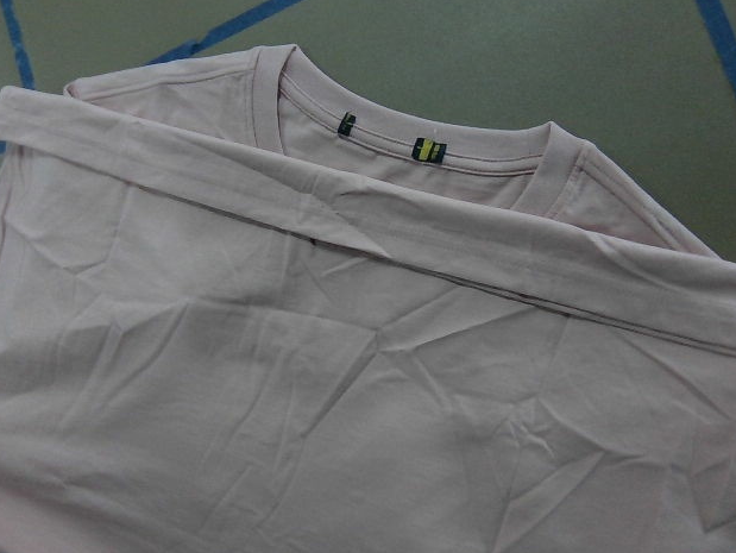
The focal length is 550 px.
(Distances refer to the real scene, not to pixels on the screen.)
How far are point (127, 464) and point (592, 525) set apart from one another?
27.0 centimetres

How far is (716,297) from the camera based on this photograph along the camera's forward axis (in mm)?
261

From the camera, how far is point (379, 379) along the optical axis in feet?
0.995

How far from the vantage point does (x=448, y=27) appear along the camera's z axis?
0.989 feet

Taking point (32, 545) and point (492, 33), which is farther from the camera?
point (32, 545)

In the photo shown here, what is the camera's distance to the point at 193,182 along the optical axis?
1.095 ft

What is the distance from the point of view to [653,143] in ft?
0.893

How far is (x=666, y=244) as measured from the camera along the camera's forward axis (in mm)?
269

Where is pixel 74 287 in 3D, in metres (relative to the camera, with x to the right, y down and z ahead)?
(-0.191, 0.007, 0.357)

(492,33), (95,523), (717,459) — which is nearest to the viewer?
(717,459)

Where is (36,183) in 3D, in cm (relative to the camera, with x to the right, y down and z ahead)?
(-22.2, -6.2, 36.7)

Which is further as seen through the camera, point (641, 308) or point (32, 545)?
point (32, 545)

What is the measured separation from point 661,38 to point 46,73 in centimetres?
37.6

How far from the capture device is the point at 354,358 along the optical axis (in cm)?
30.7

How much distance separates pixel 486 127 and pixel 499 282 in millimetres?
83

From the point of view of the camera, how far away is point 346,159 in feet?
1.030

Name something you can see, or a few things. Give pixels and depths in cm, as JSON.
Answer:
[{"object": "collar", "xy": [486, 139], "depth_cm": 29.4}]

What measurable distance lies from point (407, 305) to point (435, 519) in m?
0.115
